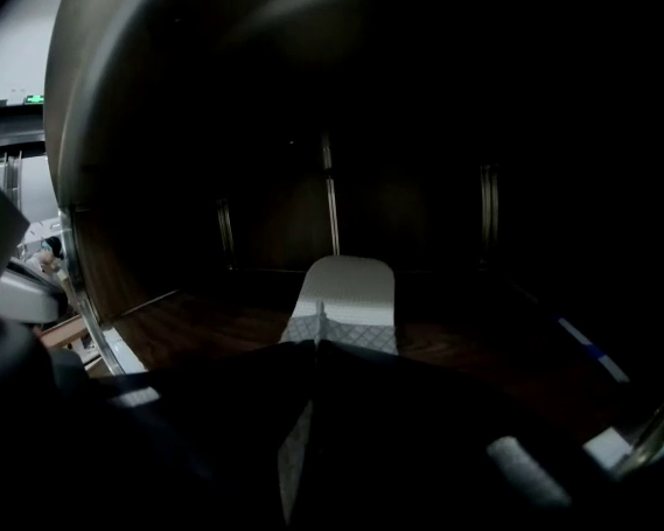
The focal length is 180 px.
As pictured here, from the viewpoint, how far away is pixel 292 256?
472mm

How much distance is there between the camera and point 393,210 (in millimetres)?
378

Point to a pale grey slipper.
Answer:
[341, 294]

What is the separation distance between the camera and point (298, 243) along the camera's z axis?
458mm

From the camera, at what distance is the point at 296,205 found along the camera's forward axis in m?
0.432

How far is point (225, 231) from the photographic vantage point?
512 mm

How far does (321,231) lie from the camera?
0.433 metres
